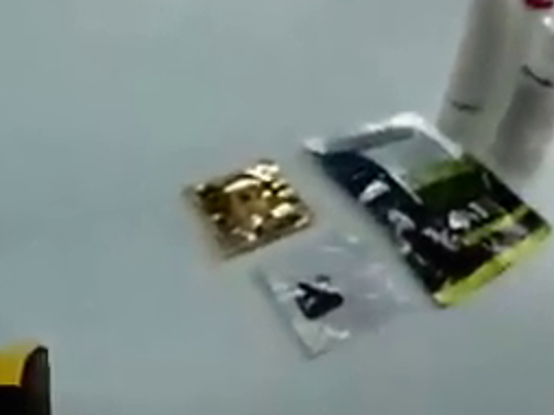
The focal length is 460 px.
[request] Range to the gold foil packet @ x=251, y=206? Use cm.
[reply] 29.6 centimeters
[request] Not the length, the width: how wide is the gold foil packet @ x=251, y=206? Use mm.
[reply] 64 millimeters
